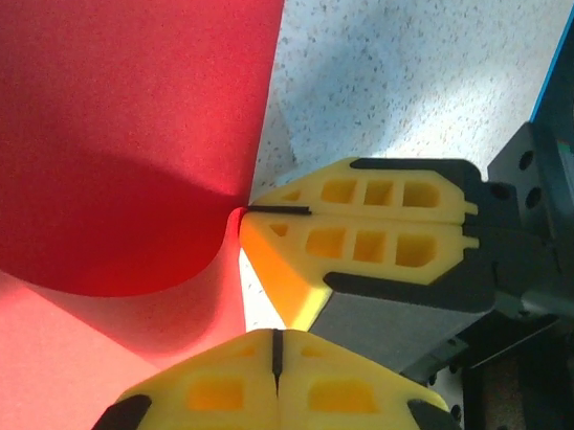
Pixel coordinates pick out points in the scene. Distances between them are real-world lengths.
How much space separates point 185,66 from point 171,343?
0.086m

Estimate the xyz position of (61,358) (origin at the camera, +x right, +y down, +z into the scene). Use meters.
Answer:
(-0.058, 0.037, 0.104)

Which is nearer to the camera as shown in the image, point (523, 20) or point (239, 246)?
point (239, 246)

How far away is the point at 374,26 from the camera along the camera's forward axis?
15.5 centimetres

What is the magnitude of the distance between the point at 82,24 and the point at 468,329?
4.57 inches

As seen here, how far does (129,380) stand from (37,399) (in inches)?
1.06

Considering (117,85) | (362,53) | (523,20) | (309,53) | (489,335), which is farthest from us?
(523,20)

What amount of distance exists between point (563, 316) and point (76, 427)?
0.131m

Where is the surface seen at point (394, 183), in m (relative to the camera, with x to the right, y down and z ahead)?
(0.032, -0.009, 0.123)

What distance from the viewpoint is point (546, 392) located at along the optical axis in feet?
0.348

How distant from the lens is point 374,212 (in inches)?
4.60

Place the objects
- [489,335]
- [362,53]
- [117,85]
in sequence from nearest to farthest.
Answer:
[117,85]
[489,335]
[362,53]

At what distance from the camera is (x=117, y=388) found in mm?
123

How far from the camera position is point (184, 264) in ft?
0.402

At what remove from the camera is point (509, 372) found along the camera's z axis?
11.1 cm

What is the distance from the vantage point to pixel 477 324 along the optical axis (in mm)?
108

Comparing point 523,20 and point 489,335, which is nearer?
point 489,335

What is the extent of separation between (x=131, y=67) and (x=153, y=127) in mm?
15

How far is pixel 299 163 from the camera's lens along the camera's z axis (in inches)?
6.00

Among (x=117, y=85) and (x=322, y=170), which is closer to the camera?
(x=117, y=85)

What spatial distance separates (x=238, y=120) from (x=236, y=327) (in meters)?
0.083

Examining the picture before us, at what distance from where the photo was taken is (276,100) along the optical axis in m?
0.129

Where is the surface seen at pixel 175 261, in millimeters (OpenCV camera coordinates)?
(-33, 13, 120)
